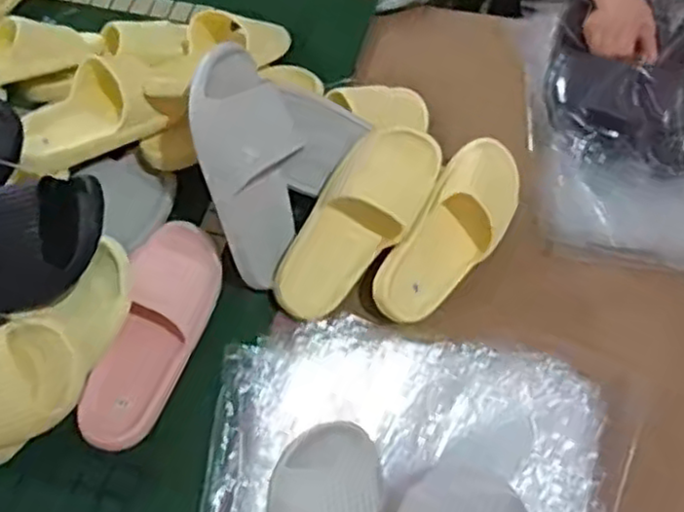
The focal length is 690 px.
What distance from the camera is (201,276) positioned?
75.9 centimetres

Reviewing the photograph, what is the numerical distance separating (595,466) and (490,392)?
0.12 m

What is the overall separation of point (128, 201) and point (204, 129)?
15.8 cm

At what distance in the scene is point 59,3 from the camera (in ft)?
3.23

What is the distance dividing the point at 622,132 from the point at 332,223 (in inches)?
14.45

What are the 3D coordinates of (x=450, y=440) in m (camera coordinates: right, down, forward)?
(0.106, 0.180, 0.673)

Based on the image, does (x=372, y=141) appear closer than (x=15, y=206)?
No

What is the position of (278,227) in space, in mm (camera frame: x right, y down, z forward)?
(-70, -32, 761)

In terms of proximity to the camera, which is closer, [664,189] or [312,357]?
[312,357]

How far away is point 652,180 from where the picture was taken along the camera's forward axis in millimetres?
799

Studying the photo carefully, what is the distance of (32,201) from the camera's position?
24.59 inches

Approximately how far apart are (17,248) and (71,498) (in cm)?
26.3

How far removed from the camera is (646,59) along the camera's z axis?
0.84 metres

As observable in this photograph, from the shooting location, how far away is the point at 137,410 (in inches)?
27.46

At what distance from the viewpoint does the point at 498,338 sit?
767 mm

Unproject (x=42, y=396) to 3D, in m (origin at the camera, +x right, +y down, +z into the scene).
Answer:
(-0.278, 0.131, 0.640)

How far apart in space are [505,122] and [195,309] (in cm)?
45.2

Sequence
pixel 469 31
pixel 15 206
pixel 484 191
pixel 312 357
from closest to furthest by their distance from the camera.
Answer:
pixel 15 206, pixel 312 357, pixel 484 191, pixel 469 31

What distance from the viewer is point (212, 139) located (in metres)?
0.69

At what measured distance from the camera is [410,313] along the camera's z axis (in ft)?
2.47

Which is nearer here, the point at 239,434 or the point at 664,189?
the point at 239,434

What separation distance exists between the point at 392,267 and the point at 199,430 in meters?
0.26

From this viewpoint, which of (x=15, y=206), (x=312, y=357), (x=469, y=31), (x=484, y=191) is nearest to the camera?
(x=15, y=206)
